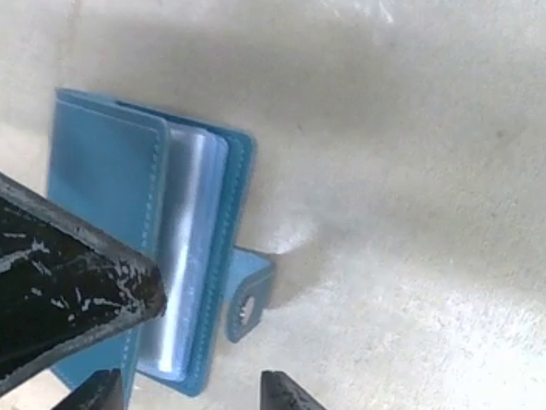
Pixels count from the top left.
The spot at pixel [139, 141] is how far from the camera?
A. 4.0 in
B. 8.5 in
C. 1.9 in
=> B.
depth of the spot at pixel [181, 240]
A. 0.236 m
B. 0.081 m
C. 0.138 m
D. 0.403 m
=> A.
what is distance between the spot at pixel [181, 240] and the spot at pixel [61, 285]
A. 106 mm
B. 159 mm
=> A.
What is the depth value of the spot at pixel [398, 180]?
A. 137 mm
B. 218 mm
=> B.
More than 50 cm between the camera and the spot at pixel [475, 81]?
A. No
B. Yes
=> A.
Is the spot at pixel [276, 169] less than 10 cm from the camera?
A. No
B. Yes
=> A.
